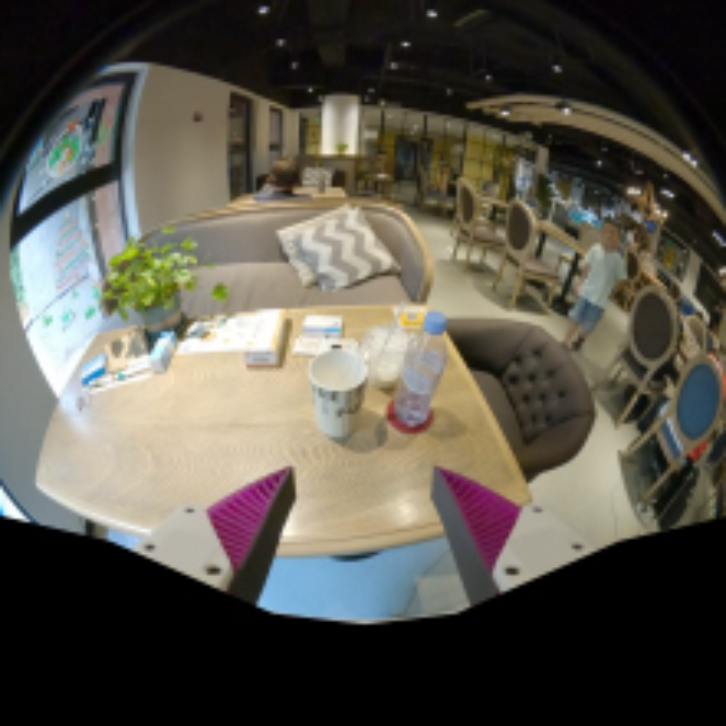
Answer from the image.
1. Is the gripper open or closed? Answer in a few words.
It is open.
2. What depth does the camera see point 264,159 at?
3.61 m
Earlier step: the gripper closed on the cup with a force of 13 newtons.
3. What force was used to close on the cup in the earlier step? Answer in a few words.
13 newtons
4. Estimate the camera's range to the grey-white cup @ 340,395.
0.41 m
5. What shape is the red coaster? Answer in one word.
Round
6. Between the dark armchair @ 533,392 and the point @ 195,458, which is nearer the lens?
the point @ 195,458
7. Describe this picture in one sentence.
A gripper is held over a wooden café table with a cup, a bottle, a potted plant and some small boxes on it, with a sofa, chairs and people beyond.
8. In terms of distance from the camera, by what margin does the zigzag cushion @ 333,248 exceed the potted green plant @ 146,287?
0.78 m
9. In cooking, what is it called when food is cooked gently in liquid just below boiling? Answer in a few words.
Simmering
